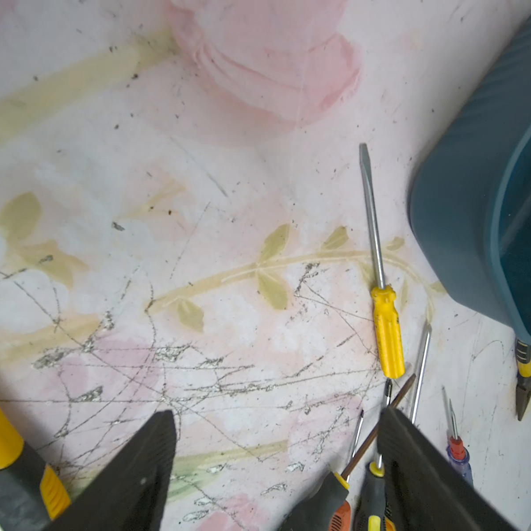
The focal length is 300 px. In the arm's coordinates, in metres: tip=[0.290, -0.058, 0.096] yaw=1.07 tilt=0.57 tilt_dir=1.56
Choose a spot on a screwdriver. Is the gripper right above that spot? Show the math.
Screwdriver: at (386, 321)
Where the gripper would land: (205, 330)
Gap right in the picture ≈ 0.125 m
Gap up in the picture ≈ -0.017 m (measured in the arm's xy plane; from this camera angle, the point appears above the landing spot)
Picture right, in the arm's axes = (cos(yaw), sin(yaw)) = (cos(1.07), sin(1.07)) = (0.480, 0.877)
Picture up, in the arm's axes = (-sin(yaw), cos(yaw)) = (-0.877, 0.480)
Move = gap right × picture right + gap up × picture up = 0.125 × (0.480, 0.877) + (-0.017) × (-0.877, 0.480) = (0.075, 0.101) m
Target = tip + move = (0.290, -0.058) + (0.075, 0.101) = (0.365, 0.043) m
Distance to move = √(0.075² + 0.101²) = 0.126 m
Lined up (within 0.02 m)? 0.126 ≥ 0.02, so no
